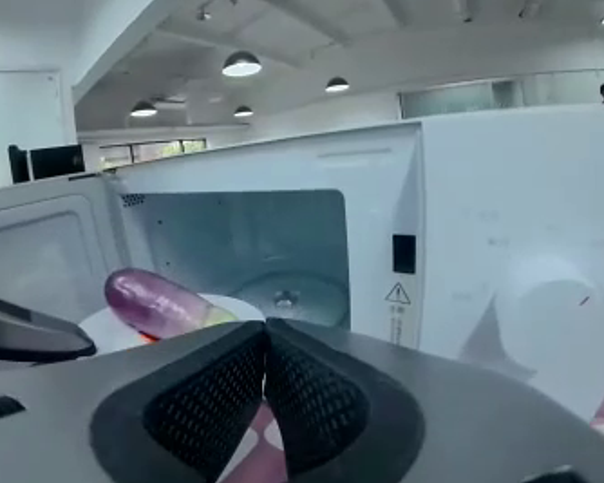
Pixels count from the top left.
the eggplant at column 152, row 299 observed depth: 198 millimeters.
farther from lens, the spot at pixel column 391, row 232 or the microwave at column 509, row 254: The spot at pixel column 391, row 232.
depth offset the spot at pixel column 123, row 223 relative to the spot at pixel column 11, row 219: 105 millimeters.
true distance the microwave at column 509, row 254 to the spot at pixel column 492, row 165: 36 millimeters.
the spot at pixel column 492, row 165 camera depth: 91 millimeters.
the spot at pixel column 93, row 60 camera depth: 1888 millimeters.
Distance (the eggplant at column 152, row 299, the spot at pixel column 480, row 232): 214 millimeters.
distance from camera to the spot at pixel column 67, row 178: 236 millimeters.
